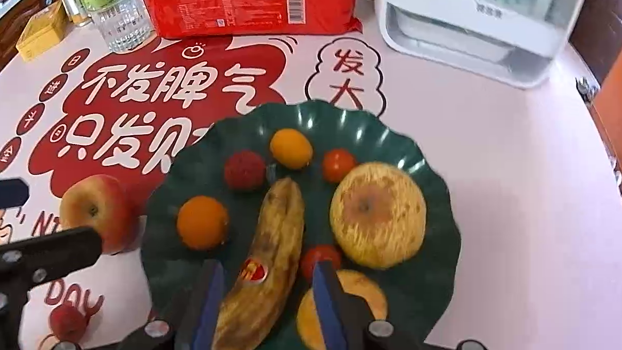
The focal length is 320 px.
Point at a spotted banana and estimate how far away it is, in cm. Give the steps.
Location: (271, 244)
Endpoints: (240, 268), (291, 289)
Span in pixels = √((291 − 240)² + (289 − 268)²) = 55 px
True span ≈ 3.6 cm
Distance = focal length × true span ÷ span in pixels = 320 × 3.6 ÷ 55 = 20.9 cm
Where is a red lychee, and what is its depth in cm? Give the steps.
Location: (243, 169)
Endpoints: (224, 169), (266, 171)
Span in pixels = √((266 − 224)² + (171 − 169)²) = 42 px
True span ≈ 3.4 cm
Distance = focal length × true span ÷ span in pixels = 320 × 3.4 ÷ 42 = 25.9 cm
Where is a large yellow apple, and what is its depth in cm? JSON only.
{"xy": [377, 213], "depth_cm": 18.7}
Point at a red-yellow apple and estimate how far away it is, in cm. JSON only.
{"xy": [98, 210], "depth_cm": 22.0}
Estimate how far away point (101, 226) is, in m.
0.22
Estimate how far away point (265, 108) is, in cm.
28.4
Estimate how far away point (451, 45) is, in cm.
31.7
